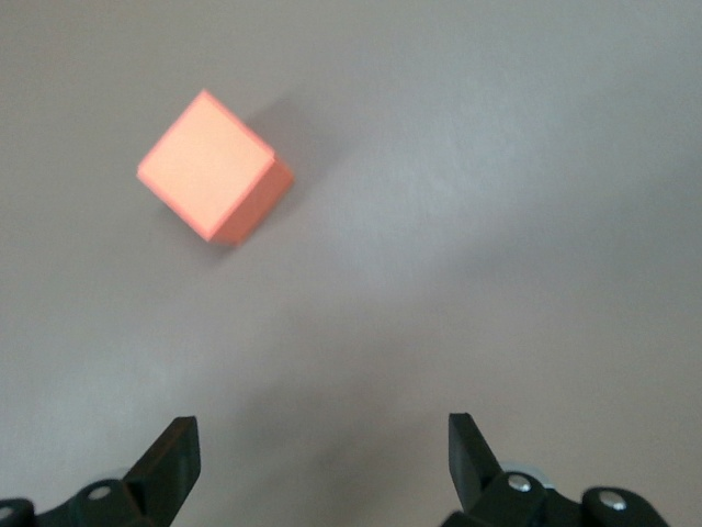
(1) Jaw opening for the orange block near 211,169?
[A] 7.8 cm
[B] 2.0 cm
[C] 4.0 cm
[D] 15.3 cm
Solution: A
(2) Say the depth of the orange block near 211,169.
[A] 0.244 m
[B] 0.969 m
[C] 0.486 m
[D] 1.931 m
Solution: A
